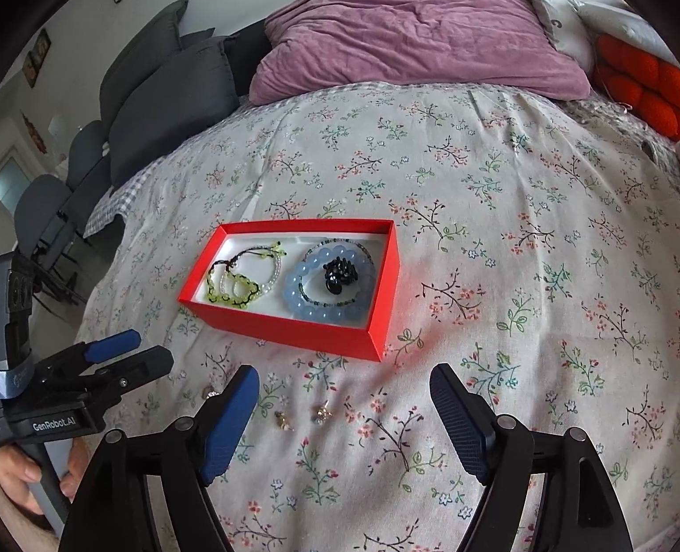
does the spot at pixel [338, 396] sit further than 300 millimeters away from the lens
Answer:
no
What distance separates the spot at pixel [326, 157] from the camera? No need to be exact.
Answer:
~346 millimeters
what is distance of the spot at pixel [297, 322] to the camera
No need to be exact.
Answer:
~171 millimeters
